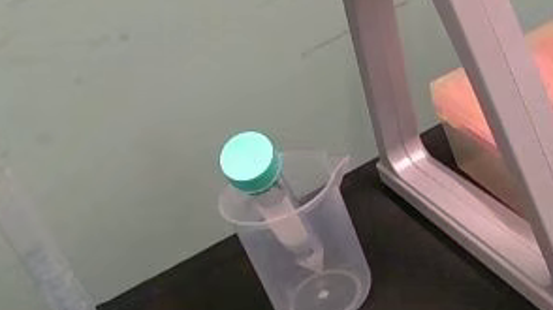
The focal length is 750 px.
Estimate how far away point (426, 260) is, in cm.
34.7
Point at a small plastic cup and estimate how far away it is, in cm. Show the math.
Position in the image: (305, 263)
Opposite edges: (244, 251), (355, 229)
Apparent size = √((355 - 244)² + (251 - 229)²) = 113 px
True size ≈ 4.8 cm
Distance from the camera = focal length × true size / apparent size = 750 × 4.8 / 113 = 31.9 cm
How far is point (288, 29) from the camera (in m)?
0.690
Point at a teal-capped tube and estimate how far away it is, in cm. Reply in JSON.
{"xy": [254, 171], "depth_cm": 29.0}
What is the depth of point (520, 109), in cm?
24.6
